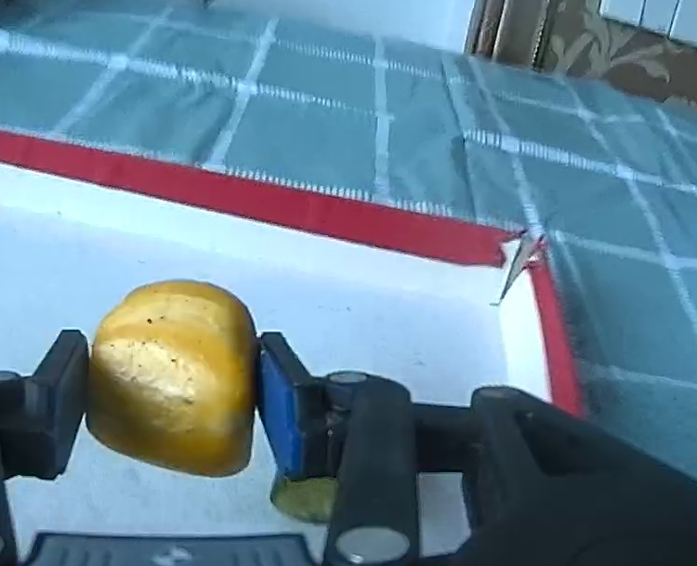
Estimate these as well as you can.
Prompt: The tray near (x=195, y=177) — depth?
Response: 28.4 cm.

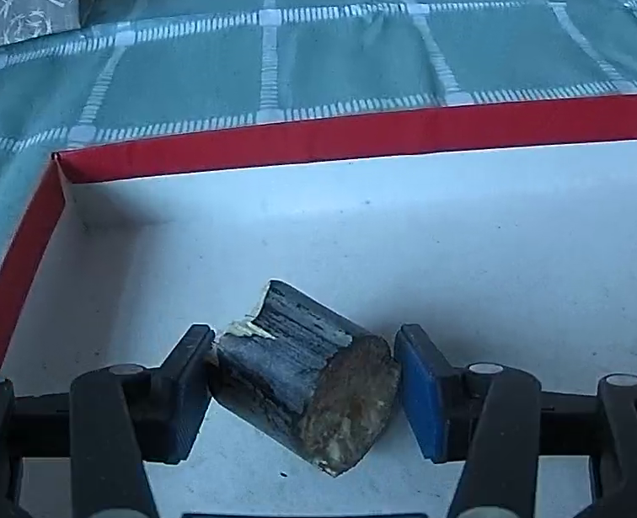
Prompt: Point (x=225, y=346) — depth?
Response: 13.6 cm.

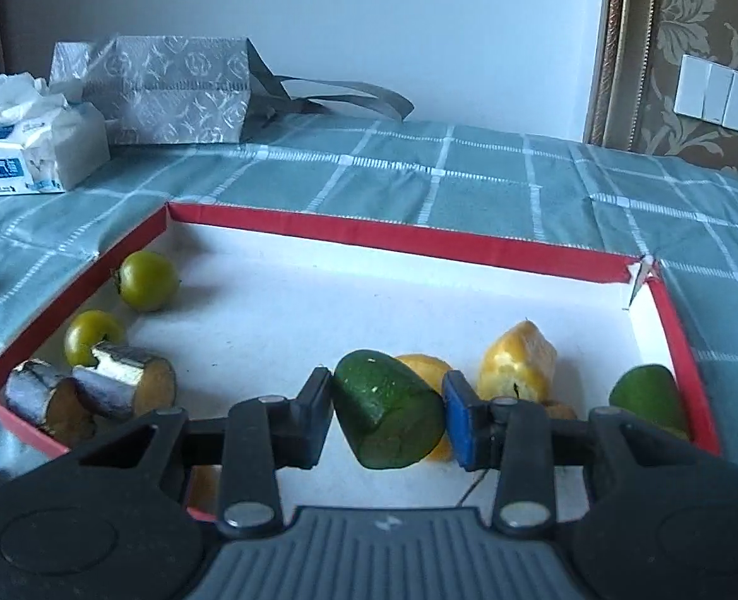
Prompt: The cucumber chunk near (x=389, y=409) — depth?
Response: 12.0 cm.

